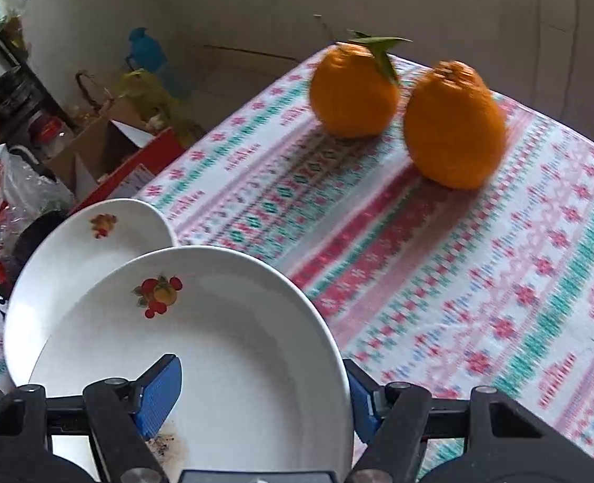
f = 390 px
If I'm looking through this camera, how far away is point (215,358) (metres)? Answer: 0.150 m
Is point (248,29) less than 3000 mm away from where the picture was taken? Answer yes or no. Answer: Yes
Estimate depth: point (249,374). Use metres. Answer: 0.142 m
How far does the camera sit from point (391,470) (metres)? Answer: 0.059 m
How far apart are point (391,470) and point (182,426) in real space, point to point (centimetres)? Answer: 11.1 cm
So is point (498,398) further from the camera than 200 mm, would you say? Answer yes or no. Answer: No
